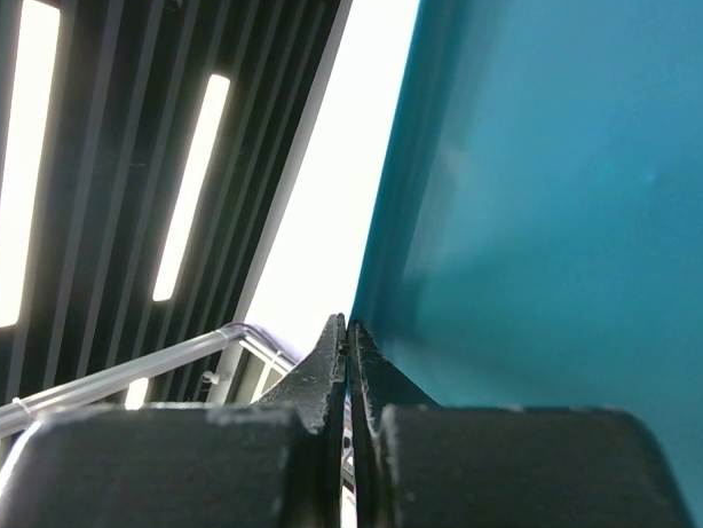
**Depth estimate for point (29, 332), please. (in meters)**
1.95 metres.

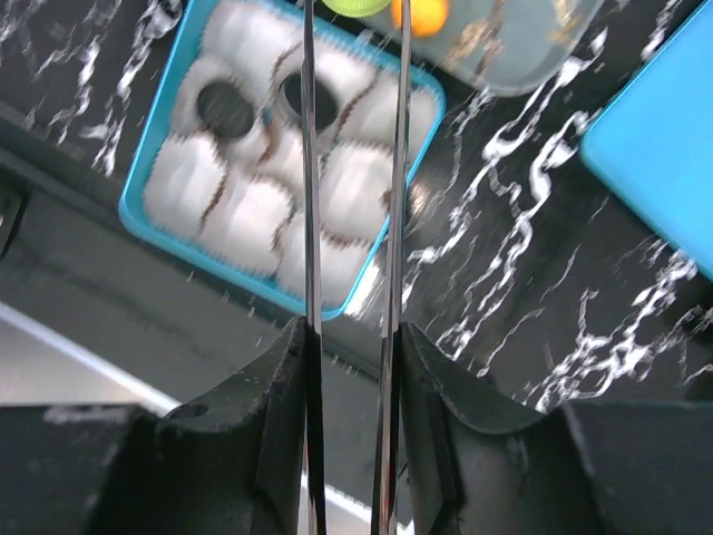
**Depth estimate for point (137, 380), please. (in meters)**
0.41 metres.

